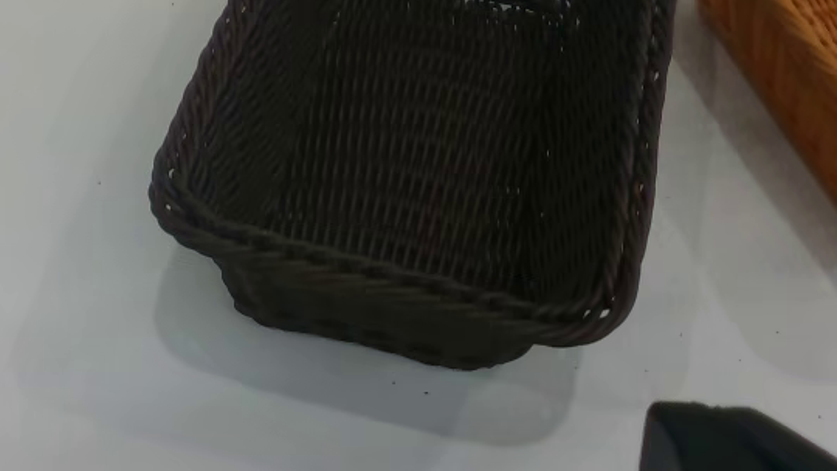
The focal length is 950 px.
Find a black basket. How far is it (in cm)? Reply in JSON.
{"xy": [440, 123], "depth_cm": 53.3}
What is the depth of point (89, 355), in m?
0.453
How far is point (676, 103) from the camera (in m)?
0.566
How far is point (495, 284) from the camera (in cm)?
47.7
